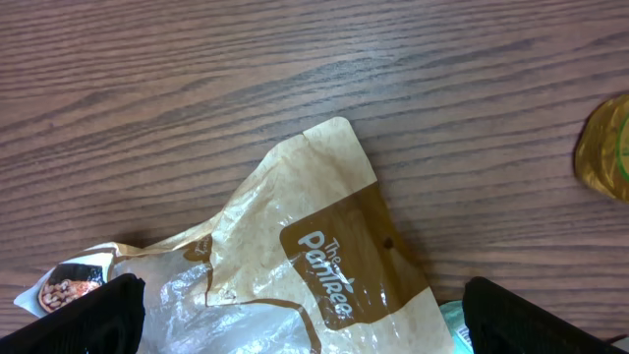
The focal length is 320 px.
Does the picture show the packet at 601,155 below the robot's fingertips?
No.

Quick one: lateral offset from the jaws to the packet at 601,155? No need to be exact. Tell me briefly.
Something like 15 cm right.

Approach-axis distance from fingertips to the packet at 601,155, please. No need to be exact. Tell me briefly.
Estimated 9 cm.

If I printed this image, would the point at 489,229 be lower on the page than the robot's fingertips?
No.

